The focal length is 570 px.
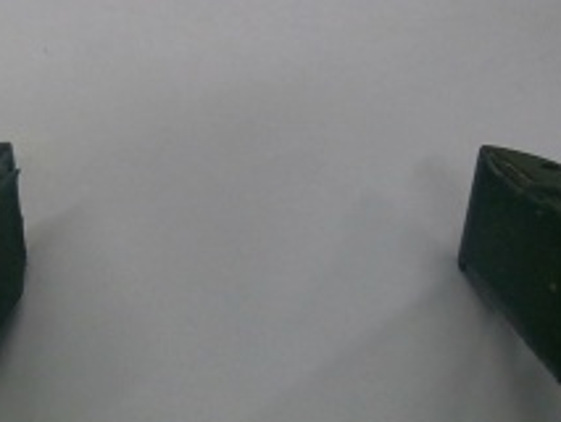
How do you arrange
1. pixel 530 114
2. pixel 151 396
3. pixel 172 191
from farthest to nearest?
pixel 530 114, pixel 172 191, pixel 151 396

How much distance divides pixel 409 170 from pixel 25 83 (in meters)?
0.086

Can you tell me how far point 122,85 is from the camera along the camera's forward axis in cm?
12.4

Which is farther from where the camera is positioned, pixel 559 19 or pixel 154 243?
pixel 559 19

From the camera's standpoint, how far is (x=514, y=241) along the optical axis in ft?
0.285

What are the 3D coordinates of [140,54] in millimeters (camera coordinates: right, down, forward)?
(-33, -37, 130)

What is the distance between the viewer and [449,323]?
0.104 meters

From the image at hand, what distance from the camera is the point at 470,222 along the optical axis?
0.099m

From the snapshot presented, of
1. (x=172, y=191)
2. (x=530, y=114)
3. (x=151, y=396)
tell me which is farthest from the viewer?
(x=530, y=114)

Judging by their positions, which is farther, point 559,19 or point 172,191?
point 559,19

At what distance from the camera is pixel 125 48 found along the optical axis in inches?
5.12

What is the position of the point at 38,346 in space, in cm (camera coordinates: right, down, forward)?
(-4.0, 2.3, 9.2)

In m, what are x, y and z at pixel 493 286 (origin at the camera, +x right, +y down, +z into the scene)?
(0.033, 0.012, 0.094)

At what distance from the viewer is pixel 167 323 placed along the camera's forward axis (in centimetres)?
9.7

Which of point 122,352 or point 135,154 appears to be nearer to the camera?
point 122,352

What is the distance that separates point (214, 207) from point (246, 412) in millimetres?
38

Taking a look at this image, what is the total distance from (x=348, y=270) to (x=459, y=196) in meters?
0.029

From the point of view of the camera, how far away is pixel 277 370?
95 millimetres

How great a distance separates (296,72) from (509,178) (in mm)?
61

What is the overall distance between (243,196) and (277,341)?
2.9 cm

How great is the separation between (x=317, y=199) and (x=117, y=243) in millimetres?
40

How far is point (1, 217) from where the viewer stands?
7.9 cm

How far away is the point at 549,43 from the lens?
14.7 centimetres
